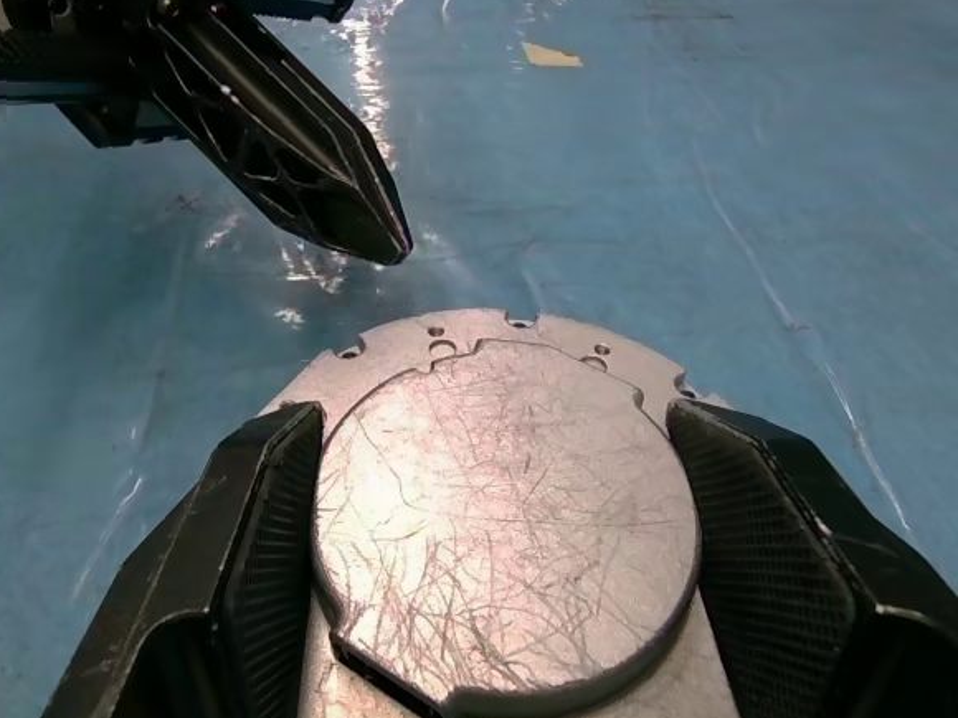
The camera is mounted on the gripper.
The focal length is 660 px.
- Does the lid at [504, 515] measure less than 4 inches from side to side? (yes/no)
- Yes
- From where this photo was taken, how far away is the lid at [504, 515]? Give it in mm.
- 83 millimeters
